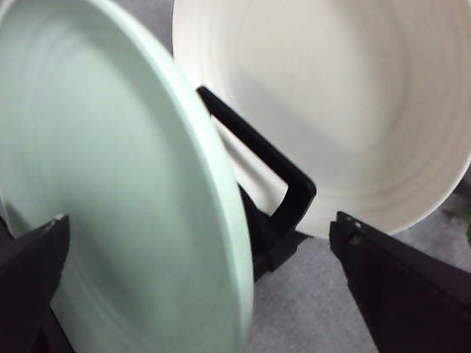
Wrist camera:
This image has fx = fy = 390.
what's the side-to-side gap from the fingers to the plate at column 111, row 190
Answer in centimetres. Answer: 4.6 centimetres left.
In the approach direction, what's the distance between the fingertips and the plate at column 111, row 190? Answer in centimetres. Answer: 6.0 centimetres.
